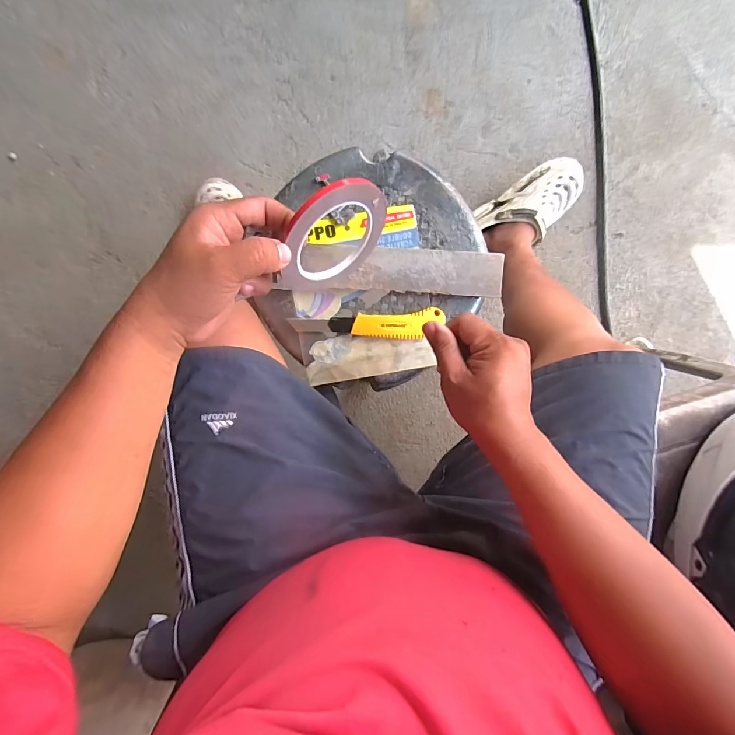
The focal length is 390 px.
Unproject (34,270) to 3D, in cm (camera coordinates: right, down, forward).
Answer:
(-83.8, -24.5, 97.8)

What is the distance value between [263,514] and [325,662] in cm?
16.7

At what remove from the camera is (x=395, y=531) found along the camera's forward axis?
42.4 centimetres

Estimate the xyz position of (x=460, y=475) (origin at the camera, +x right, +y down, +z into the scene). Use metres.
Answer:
(0.117, 0.135, 0.496)

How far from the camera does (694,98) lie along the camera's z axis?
0.87 metres

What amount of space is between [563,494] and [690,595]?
0.339ft

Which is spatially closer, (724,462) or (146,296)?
(146,296)

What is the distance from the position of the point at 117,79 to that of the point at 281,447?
1050 mm

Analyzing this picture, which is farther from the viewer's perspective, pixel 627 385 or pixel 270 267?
pixel 627 385

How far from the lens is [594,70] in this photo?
873mm

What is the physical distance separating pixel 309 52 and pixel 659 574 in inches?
45.17

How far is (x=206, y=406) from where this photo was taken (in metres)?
0.40

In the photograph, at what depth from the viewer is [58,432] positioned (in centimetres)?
27.3

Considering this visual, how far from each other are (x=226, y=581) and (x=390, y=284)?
0.38 m

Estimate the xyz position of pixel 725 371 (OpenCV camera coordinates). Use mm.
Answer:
(542, 6, 586)

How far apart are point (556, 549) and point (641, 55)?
3.713 ft

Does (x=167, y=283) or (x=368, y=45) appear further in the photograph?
(x=368, y=45)

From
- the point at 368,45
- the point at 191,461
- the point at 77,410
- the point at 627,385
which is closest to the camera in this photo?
the point at 77,410

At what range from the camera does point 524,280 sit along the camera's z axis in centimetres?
68.8

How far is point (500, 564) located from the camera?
1.294 feet

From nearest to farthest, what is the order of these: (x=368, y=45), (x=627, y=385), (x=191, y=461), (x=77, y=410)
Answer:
(x=77, y=410), (x=191, y=461), (x=627, y=385), (x=368, y=45)

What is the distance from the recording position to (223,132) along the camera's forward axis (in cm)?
90.7

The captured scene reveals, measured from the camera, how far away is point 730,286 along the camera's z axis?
2.912 feet
